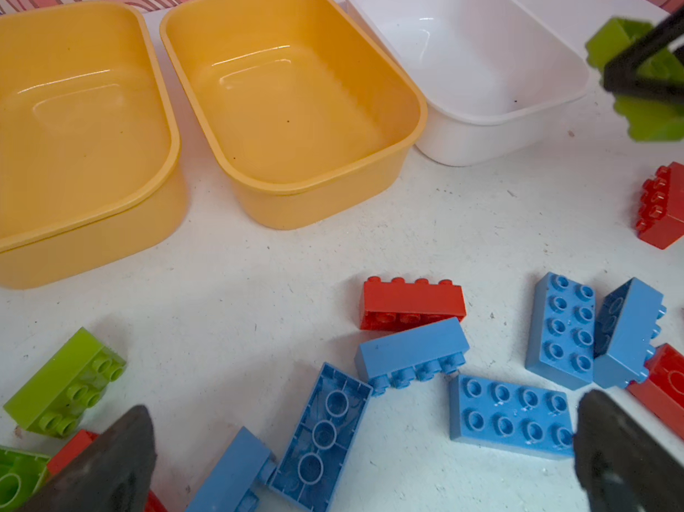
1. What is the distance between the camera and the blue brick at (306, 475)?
7.5 inches or so.
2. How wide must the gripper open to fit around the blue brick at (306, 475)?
I'd say 1.2 inches.
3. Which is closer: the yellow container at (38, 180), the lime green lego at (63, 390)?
It's the lime green lego.
